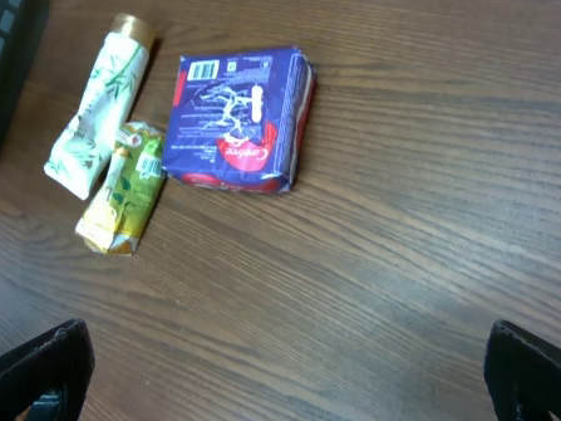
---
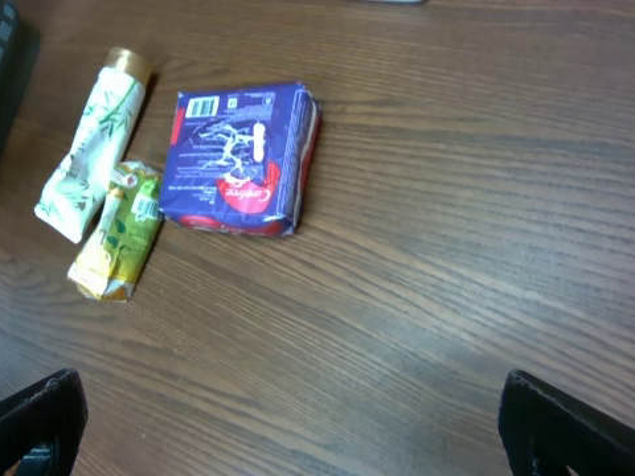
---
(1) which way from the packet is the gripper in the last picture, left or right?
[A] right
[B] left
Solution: [A] right
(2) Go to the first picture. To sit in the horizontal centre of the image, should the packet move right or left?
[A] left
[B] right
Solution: [B] right
